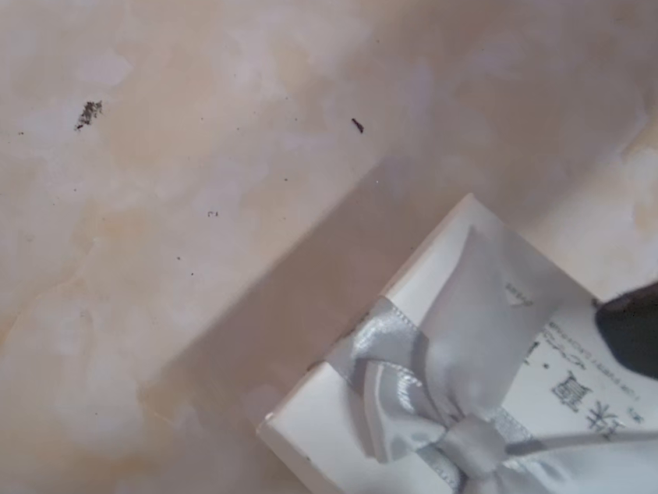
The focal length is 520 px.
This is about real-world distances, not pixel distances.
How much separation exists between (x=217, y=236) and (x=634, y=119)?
149 mm

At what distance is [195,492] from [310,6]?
0.169 metres

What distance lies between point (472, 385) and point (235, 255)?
0.266 feet

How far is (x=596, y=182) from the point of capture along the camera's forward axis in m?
0.206

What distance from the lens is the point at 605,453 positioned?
0.128 metres

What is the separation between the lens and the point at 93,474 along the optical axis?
5.61 inches

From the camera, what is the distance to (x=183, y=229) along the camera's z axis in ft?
0.566

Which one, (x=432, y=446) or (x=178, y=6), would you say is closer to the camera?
(x=432, y=446)

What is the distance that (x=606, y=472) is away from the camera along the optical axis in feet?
0.418

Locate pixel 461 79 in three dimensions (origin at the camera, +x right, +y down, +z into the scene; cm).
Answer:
(4.3, -5.6, 21.0)

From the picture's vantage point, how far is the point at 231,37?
0.655 ft

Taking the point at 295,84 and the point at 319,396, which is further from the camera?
the point at 295,84

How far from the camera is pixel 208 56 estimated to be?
7.69 inches

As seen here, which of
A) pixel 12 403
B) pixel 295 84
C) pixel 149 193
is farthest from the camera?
pixel 295 84

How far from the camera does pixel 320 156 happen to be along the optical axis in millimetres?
191

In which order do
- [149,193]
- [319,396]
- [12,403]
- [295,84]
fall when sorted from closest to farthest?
1. [319,396]
2. [12,403]
3. [149,193]
4. [295,84]

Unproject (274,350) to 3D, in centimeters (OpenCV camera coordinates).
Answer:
(-1.8, 3.1, 16.6)

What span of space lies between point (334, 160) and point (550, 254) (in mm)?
75

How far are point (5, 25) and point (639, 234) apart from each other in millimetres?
235

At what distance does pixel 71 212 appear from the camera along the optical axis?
0.166 metres

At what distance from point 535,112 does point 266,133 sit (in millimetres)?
94

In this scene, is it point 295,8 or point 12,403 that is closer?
point 12,403

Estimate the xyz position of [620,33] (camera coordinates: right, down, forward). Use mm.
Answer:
(100, -72, 228)
